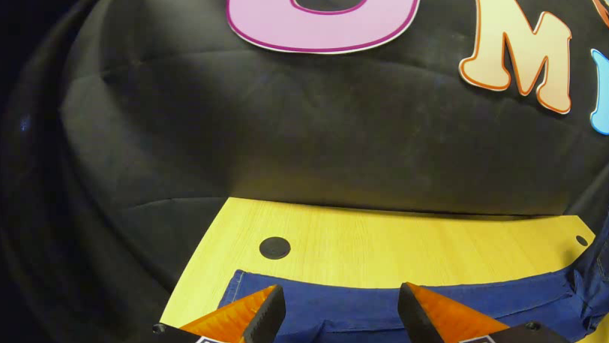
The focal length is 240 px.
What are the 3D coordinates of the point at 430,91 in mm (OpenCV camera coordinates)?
(177, -136, 297)

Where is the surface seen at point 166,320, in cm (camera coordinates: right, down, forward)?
(-19.8, 21.4, 22.2)

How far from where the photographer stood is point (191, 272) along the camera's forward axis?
316 millimetres

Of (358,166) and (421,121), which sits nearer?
(421,121)

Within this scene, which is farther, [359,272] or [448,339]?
[359,272]

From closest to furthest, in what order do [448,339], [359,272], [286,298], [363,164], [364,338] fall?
1. [448,339]
2. [364,338]
3. [286,298]
4. [359,272]
5. [363,164]

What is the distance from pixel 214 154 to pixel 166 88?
0.545 feet

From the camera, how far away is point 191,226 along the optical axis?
0.535 metres

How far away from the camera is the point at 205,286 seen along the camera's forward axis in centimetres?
29.5

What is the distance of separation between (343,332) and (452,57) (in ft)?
1.461

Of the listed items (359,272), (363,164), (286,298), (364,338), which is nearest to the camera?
(364,338)

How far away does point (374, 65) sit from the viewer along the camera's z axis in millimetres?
287

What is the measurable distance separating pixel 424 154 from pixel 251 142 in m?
0.291

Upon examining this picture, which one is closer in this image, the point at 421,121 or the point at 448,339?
the point at 448,339

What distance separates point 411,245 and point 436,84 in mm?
314

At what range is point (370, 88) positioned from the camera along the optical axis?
309 mm

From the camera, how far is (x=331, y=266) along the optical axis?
0.345 m

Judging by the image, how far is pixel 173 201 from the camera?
50.0 cm

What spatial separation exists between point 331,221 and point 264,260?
0.163 meters

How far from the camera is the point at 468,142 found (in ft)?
1.107

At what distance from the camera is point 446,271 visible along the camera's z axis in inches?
12.37

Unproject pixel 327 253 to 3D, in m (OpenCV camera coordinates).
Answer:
(0.035, 0.153, 0.373)

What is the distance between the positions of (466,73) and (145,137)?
22.24 inches
